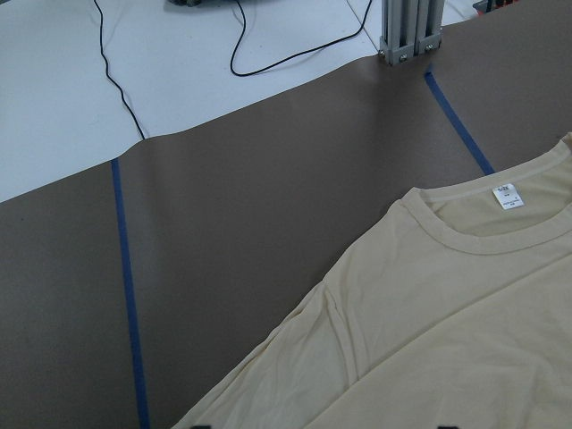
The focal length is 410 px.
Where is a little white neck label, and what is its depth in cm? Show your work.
Pixel: (507, 196)
Edges: (502, 186), (513, 207)
Size in pixels = √((513 - 502)² + (207 - 186)²) = 24 px
Real size ≈ 2.4 cm
Depth = focal length × real size / size in pixels = 410 × 2.4 / 24 = 41.0 cm
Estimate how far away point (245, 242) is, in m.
0.443
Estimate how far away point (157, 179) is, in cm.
50.6
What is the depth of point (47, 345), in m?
0.439
